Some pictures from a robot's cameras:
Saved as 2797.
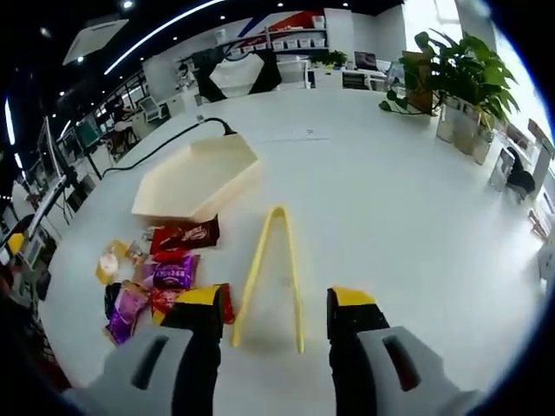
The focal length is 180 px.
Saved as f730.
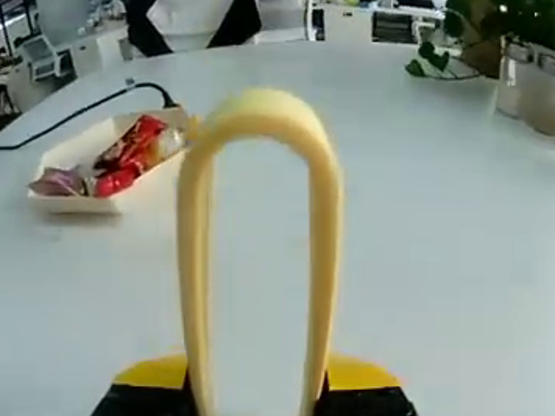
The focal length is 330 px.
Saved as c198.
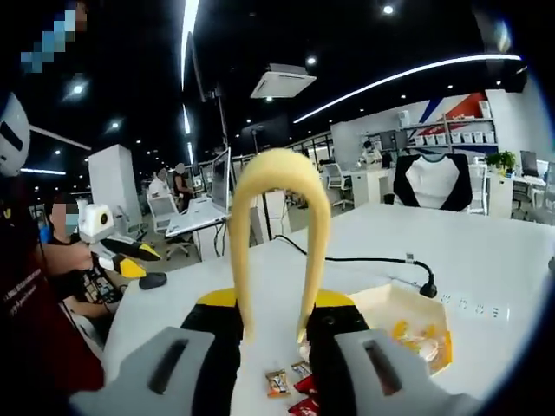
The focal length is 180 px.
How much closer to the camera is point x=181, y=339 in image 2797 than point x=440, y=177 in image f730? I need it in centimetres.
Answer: 24.8 cm
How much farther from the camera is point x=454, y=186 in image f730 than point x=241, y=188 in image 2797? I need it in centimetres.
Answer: 4.7 cm
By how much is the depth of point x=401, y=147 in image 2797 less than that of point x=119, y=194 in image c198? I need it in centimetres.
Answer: 288.6 cm
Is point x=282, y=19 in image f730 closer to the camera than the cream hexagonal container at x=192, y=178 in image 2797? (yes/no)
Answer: no
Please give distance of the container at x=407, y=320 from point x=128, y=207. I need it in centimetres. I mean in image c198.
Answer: 510.0 cm
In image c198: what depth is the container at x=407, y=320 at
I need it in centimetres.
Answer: 17.8 cm
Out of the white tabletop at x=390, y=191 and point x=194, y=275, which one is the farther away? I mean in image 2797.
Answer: the white tabletop at x=390, y=191
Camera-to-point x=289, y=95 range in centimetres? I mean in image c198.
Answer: 305.8 cm
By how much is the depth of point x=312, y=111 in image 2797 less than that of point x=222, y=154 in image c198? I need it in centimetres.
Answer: 24.7 cm
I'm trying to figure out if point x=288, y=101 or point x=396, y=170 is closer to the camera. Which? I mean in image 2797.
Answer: point x=396, y=170
